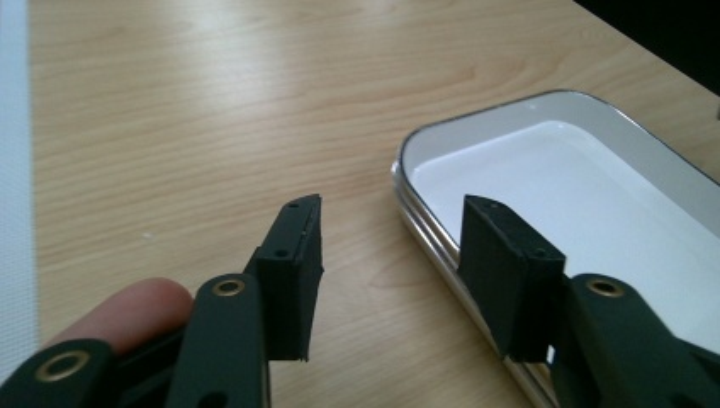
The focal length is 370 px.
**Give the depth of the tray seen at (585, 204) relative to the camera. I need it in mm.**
198mm

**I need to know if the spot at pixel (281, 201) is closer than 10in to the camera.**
yep

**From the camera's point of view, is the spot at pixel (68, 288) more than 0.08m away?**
yep

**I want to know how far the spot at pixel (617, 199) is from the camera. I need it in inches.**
8.0in

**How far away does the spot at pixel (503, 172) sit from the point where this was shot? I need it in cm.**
20.2cm

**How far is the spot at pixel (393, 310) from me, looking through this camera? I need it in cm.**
15.2cm

